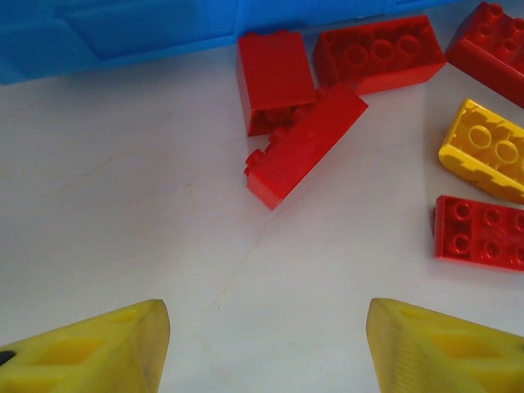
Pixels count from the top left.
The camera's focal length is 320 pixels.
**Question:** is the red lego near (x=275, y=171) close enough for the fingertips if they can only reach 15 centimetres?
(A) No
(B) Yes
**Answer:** B

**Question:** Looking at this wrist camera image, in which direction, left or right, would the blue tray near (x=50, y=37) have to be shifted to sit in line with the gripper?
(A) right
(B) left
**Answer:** A

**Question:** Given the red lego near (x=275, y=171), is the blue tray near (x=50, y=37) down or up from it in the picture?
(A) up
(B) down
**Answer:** A

